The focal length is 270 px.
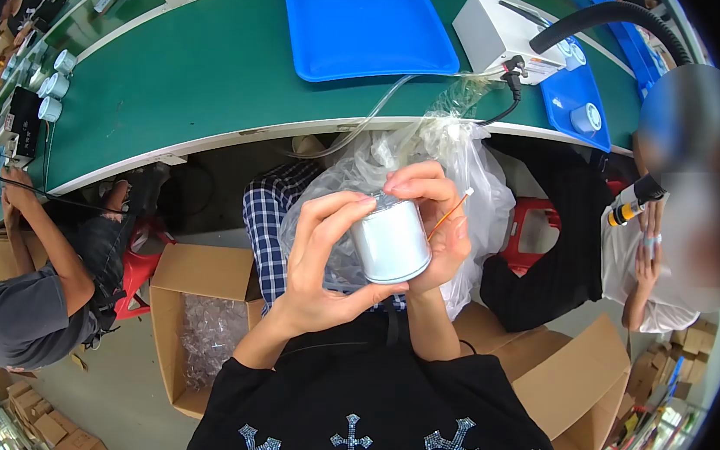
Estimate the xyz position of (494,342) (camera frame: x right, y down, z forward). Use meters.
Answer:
(0.476, 0.399, 0.776)

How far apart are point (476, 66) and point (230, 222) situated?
1.02 metres

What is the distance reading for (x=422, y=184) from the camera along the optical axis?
0.18 metres

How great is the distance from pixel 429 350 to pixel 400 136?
1.048 feet

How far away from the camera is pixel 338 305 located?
0.669ft

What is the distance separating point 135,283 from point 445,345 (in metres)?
0.89

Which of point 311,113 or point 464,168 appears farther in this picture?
point 464,168

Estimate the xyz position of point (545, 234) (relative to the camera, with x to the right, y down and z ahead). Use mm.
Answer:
(1020, 43, 1201)

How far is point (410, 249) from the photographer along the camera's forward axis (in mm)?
193

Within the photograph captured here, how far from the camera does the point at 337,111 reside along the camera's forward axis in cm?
35.1

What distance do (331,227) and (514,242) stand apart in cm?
113.4

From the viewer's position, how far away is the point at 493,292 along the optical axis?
0.86 m

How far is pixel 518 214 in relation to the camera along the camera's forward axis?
107.4 cm

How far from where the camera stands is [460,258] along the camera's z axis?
17.4cm

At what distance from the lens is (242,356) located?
30.5 centimetres

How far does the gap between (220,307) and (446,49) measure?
3.497ft

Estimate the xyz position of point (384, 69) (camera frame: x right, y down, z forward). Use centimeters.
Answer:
(3.9, -22.7, 34.2)

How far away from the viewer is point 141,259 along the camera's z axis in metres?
0.64

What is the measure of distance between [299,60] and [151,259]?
784 millimetres
